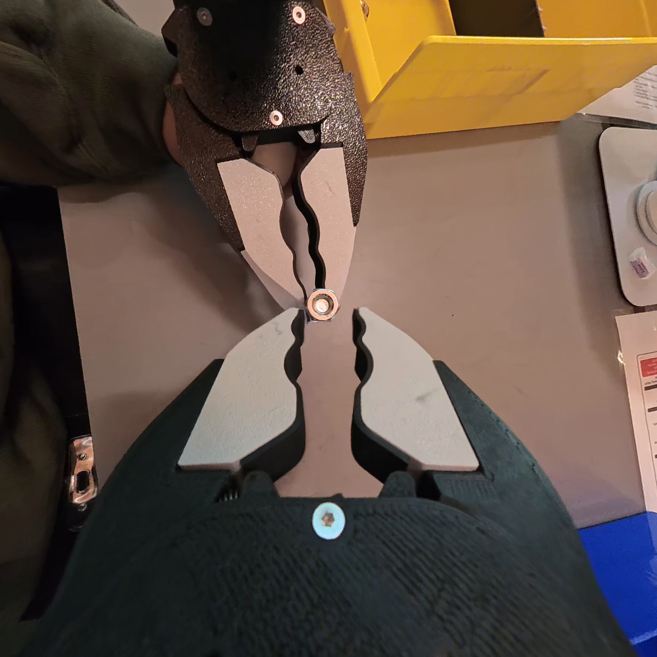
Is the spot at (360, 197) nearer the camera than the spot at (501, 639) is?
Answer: no
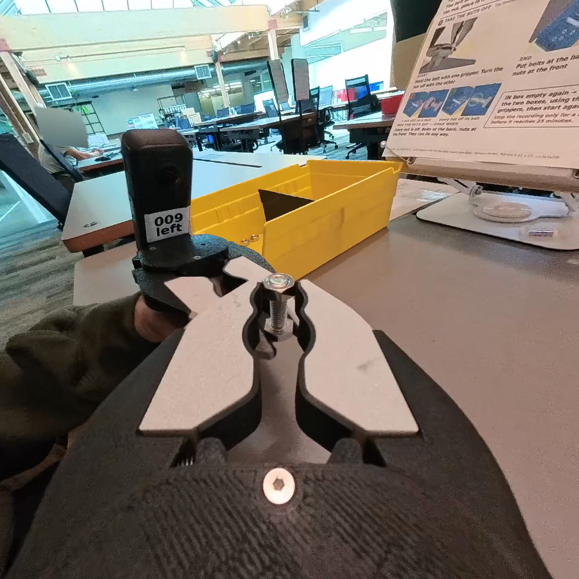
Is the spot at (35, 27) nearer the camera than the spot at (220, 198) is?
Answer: no
